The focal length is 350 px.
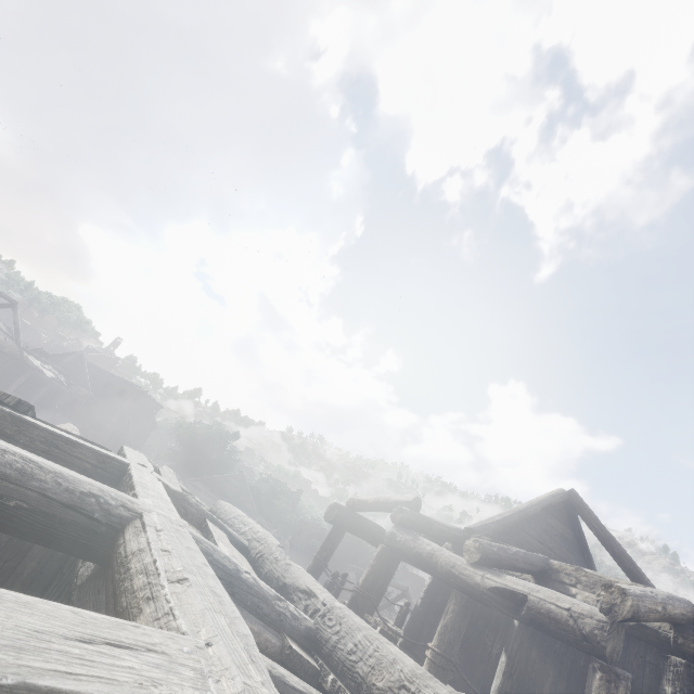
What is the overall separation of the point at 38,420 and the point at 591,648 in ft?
25.9

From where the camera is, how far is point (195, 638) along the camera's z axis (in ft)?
4.11

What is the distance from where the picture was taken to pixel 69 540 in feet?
7.47

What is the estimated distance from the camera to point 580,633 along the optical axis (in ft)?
15.1

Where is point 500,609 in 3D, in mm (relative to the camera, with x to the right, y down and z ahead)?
(2473, 4239, 5594)

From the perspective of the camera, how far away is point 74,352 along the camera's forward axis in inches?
1560

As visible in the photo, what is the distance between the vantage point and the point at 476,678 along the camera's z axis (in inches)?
278

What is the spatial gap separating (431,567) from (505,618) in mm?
2273

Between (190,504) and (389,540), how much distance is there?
5009 mm

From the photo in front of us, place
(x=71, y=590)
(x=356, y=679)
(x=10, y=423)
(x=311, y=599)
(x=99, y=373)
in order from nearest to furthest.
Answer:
(x=71, y=590)
(x=356, y=679)
(x=311, y=599)
(x=10, y=423)
(x=99, y=373)

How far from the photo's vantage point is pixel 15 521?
7.03 feet

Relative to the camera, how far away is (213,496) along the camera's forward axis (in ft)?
126

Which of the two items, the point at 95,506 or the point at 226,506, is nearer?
the point at 95,506

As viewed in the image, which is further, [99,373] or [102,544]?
[99,373]

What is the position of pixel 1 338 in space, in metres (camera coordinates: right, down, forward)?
(-27.98, -0.66, 28.11)

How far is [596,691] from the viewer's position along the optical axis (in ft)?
13.8

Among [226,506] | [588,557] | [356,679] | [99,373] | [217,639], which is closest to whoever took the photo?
[217,639]

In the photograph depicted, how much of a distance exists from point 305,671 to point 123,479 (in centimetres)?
295

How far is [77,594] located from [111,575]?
0.96 ft

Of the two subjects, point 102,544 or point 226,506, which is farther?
point 226,506

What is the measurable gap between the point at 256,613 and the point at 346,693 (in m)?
0.93

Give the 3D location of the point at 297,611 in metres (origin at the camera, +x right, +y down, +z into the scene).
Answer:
(-0.48, 2.57, 3.38)

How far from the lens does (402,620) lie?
11.0 meters
